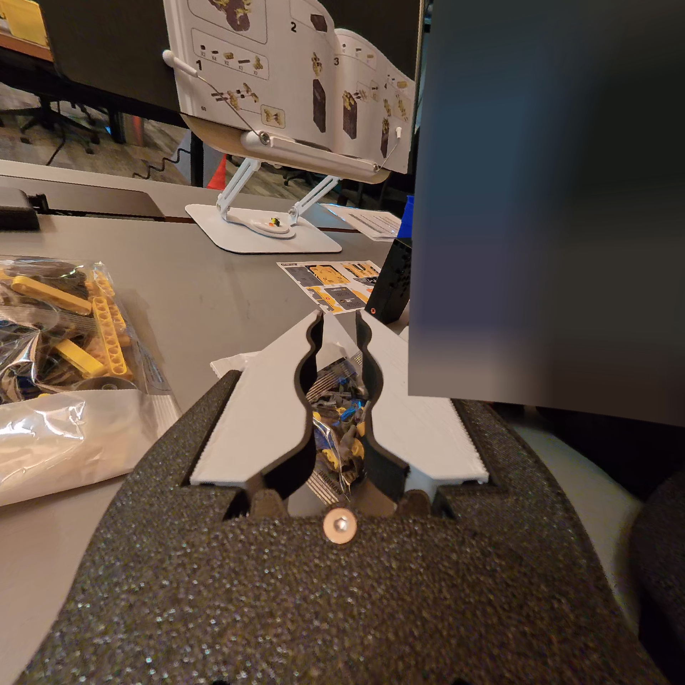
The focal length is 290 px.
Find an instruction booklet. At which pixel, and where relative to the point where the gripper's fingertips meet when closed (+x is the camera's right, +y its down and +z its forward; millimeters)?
(296, 74), offset (-49, -272, 155)

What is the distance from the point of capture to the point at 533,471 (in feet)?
0.214

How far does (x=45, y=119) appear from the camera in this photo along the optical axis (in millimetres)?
2510

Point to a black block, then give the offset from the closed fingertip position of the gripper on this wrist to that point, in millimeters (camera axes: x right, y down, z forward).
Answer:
(392, 285), offset (56, -48, 164)

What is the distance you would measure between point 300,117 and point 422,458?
0.385m

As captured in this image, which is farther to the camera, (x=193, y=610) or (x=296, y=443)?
(x=296, y=443)

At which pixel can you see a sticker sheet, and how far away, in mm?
(333, 282), 415 mm

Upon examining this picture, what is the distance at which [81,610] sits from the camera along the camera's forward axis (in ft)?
0.147

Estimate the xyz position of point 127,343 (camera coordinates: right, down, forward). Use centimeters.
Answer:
(-15.0, 0.0, 20.0)

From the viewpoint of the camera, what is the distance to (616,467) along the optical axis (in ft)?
0.872

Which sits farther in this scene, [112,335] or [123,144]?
[123,144]

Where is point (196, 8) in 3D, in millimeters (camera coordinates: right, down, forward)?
(-124, -284, 244)

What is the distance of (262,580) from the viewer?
4.5 cm

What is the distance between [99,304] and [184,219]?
0.278 metres

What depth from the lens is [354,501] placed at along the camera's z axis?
0.180m

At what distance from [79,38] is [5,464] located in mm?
285

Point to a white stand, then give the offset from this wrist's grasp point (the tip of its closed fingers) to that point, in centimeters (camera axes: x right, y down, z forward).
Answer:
[259, 237], offset (-12.9, -14.9, 29.3)

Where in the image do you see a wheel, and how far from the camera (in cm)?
(106, 384), 17.3 cm

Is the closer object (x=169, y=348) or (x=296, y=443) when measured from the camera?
(x=296, y=443)

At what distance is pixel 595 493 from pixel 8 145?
3.671m

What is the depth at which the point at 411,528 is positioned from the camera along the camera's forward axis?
0.169 ft

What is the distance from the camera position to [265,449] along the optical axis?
69 millimetres
